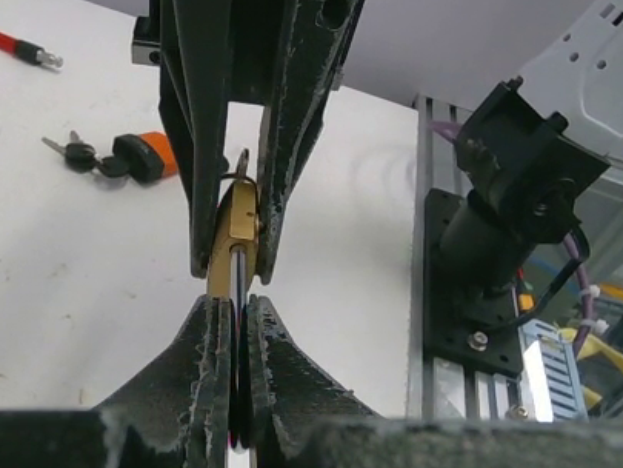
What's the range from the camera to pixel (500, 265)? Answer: The depth is 45.7cm.
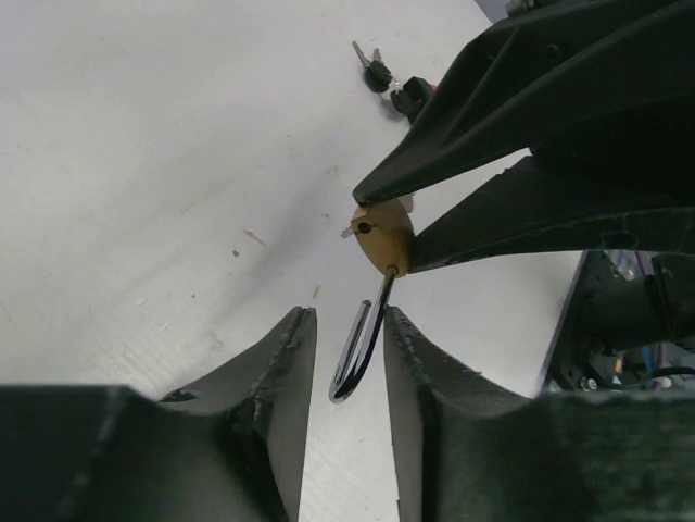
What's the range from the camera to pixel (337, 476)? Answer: The depth is 23.0cm.
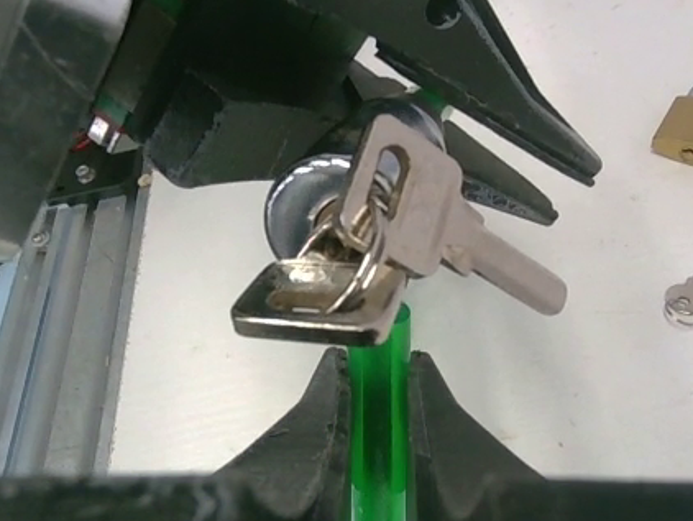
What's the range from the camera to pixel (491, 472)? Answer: The depth is 7.8cm.
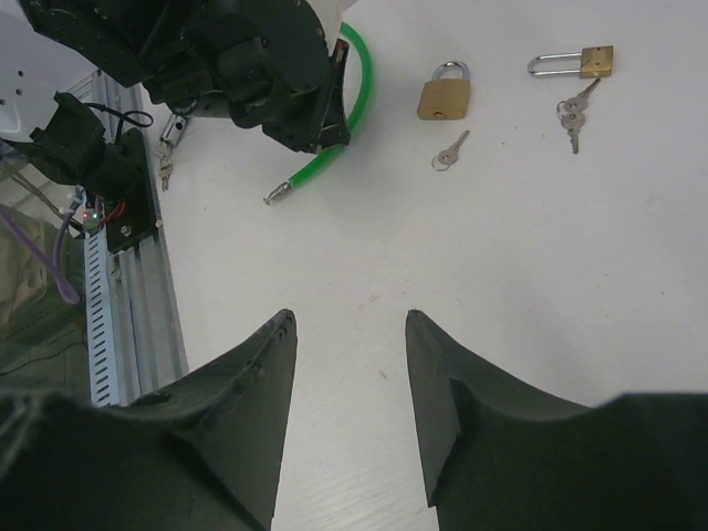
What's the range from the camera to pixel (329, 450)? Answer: The depth is 35.5cm.
